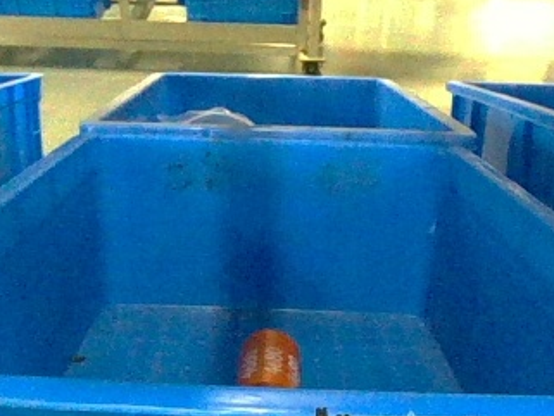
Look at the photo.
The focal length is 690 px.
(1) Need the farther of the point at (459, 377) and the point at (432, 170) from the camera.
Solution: The point at (432, 170)
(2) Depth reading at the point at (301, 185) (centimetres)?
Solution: 59.9 cm
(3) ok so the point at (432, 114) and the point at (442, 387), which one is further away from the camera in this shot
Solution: The point at (432, 114)
